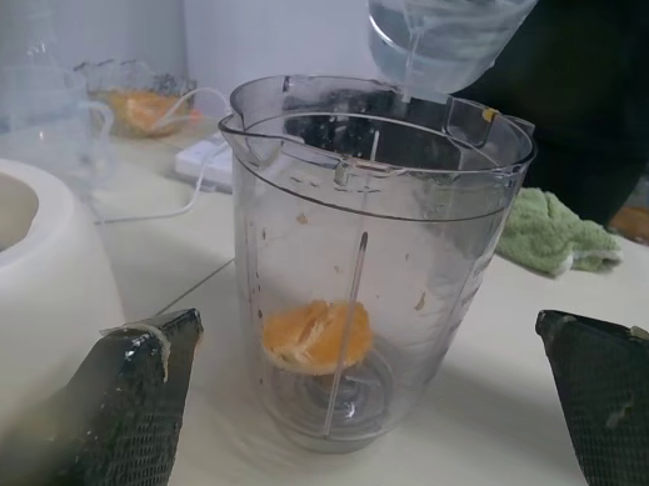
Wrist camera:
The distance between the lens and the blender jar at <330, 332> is 0.207 meters.
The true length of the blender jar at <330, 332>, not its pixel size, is 0.182 meters.
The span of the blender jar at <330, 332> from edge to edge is 0.115 meters.
